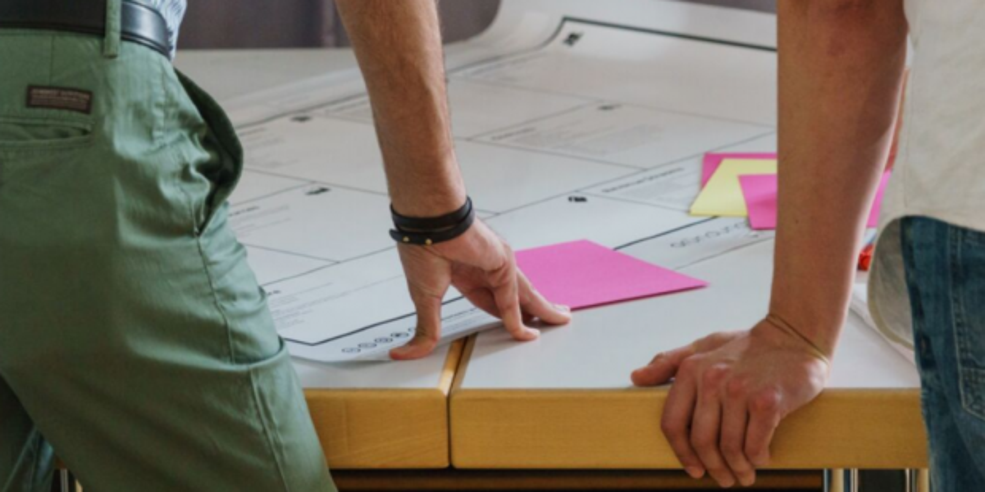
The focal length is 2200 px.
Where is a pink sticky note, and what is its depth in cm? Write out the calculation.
Position in the image: (596, 275)
Edge pixels: (520, 267), (704, 286)
Apparent span = √((704 - 520)² + (286 - 267)²) = 185 px
Actual span ≈ 16.3 cm
Depth = focal length · actual span / apparent span = 2200 · 16.3 / 185 = 193.8 cm
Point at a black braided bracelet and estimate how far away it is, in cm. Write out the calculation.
Position in the image: (432, 227)
Edge pixels: (390, 235), (474, 219)
Apparent span = √((474 - 390)² + (235 - 219)²) = 86 px
Actual span ≈ 6.8 cm
Depth = focal length · actual span / apparent span = 2200 · 6.8 / 86 = 174.0 cm
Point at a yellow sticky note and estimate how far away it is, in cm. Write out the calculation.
Position in the image: (730, 188)
Edge pixels: (693, 215), (763, 159)
Apparent span = √((763 - 693)² + (215 - 159)²) = 90 px
Actual span ≈ 8.8 cm
Depth = focal length · actual span / apparent span = 2200 · 8.8 / 90 = 215.1 cm
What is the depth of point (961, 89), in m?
1.40
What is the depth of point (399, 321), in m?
1.84
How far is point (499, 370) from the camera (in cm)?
171.4
